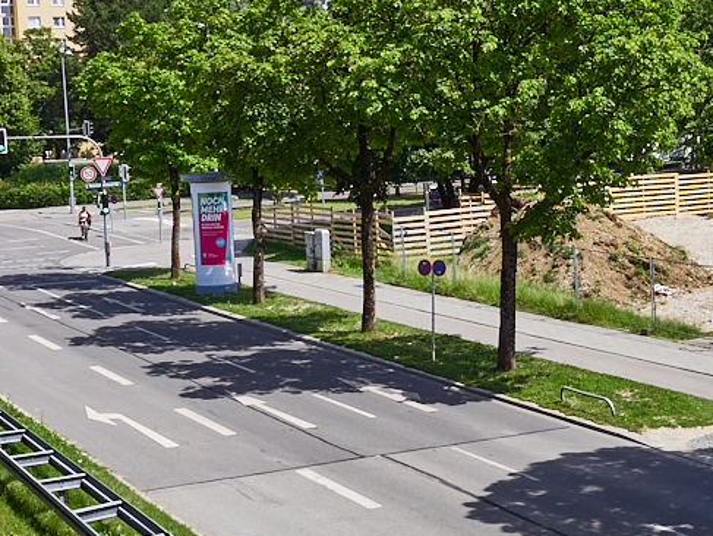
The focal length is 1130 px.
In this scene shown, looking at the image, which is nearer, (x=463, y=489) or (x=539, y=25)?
(x=463, y=489)

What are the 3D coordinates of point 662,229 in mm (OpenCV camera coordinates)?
(14002, -1783, 50647)

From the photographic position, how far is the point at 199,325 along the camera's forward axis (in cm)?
3208

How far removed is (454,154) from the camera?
75.8ft

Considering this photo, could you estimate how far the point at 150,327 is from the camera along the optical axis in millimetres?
32144

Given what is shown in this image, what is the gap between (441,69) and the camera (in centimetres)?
2235

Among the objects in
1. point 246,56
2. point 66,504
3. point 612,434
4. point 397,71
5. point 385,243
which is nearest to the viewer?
point 66,504

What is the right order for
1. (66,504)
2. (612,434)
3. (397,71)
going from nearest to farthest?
(66,504) < (612,434) < (397,71)

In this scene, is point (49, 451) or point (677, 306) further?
point (677, 306)

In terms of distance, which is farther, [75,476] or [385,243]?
[385,243]

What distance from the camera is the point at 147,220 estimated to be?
223 ft

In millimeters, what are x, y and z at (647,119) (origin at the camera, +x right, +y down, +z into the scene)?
(5551, -2836, 21112)

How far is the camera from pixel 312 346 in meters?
28.4

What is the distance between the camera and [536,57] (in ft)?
72.1

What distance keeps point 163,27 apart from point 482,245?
43.2 feet

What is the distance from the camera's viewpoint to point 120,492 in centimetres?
1706

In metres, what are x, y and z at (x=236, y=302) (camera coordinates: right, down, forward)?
(-3.64, 1.05, 35.11)

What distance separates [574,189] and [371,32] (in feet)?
22.8

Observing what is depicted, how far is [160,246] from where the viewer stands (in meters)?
52.8

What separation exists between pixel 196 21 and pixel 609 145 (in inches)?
752

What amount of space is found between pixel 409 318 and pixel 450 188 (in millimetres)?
16836

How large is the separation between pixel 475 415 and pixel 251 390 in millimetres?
5125

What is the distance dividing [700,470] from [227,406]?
9476 millimetres
